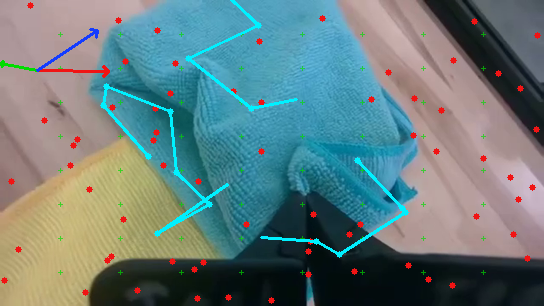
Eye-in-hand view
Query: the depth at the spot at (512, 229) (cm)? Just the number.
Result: 21.0
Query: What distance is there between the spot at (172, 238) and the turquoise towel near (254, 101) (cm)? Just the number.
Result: 7.7
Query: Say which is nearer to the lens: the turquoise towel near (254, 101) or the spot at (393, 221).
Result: turquoise towel near (254, 101)
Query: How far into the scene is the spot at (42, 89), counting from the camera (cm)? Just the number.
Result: 14.6
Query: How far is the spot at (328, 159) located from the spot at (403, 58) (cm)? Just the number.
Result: 15.9
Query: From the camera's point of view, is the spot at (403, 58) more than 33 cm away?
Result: Nope.
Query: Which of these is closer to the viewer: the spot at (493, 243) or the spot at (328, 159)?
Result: spot at (328, 159)
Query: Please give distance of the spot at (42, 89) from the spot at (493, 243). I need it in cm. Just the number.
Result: 31.0
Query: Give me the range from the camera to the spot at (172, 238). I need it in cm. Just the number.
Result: 13.3
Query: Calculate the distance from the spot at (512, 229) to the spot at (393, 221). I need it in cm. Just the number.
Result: 10.8
